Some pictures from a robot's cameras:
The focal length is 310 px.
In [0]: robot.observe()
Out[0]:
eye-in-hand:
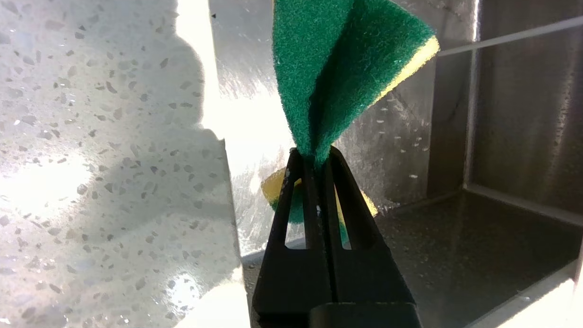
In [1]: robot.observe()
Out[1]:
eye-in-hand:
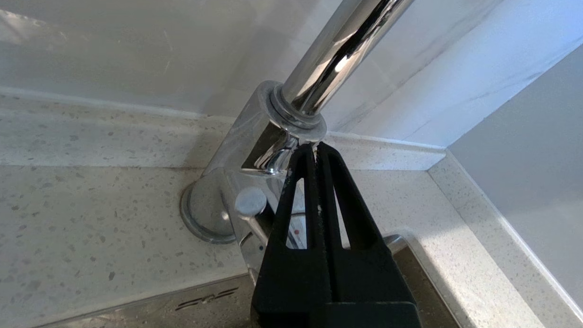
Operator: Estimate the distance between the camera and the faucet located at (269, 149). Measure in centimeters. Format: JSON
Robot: {"answer_cm": 16.8}
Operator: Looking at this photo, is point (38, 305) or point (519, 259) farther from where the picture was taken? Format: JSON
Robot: {"answer": "point (519, 259)"}
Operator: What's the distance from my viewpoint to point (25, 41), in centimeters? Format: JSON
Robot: {"answer_cm": 16.1}
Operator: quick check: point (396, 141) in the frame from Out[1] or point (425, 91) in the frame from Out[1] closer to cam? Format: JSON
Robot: {"answer": "point (425, 91) in the frame from Out[1]"}
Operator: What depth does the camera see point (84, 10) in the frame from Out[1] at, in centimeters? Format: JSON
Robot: {"answer_cm": 16.2}
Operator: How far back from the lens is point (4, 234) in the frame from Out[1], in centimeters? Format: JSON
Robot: {"answer_cm": 17.4}
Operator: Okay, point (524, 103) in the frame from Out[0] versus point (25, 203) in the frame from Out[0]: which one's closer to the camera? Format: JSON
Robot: {"answer": "point (25, 203) in the frame from Out[0]"}
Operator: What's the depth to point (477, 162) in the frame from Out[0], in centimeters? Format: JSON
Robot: {"answer_cm": 49.8}
